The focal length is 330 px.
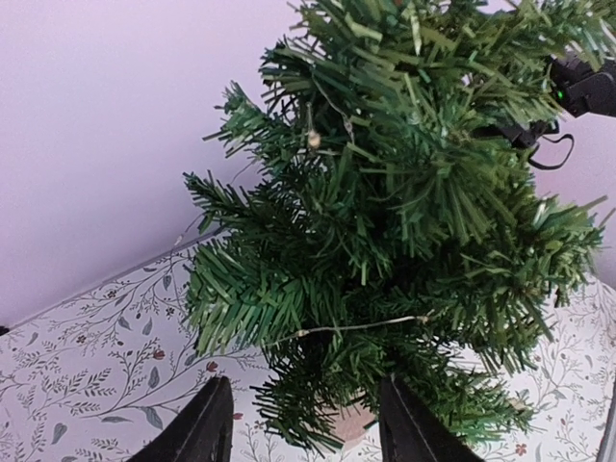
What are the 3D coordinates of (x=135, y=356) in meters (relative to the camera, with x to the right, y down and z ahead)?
(-0.222, 0.170, 0.368)

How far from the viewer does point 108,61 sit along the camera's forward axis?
1.113 feet

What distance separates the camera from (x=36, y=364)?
324mm

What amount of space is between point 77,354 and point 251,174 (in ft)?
1.425

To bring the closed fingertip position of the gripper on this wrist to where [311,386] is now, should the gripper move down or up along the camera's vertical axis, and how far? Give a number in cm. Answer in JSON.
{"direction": "down", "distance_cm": 2.2}

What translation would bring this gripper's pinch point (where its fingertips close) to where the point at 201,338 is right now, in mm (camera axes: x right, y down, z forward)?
(-39, -10, 20)

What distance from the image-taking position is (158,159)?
46.5cm

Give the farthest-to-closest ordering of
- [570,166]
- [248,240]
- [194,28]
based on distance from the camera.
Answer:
[570,166] → [194,28] → [248,240]

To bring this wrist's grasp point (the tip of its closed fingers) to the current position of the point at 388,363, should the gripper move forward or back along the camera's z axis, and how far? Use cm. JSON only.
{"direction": "forward", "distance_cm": 2.6}

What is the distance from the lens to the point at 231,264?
13.0 centimetres

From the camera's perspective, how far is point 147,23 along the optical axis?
348 millimetres

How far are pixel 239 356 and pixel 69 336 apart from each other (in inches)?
10.16

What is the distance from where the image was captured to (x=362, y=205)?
0.110 metres

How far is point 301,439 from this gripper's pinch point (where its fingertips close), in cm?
5.2

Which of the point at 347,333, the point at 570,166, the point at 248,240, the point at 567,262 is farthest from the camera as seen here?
the point at 570,166

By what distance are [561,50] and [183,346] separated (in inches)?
18.01

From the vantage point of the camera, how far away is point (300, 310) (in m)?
0.142

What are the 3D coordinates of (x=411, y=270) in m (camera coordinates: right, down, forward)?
(0.045, 0.019, 0.134)

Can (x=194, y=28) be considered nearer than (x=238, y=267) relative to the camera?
No

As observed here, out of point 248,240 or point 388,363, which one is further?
point 248,240

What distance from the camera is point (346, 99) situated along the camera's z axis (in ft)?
0.348

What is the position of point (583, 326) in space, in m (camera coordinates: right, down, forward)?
(0.494, 0.177, 0.418)

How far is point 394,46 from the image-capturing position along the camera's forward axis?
8.3 centimetres

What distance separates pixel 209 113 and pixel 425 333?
0.474 meters

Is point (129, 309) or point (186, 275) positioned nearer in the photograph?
point (129, 309)

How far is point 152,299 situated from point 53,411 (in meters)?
0.224
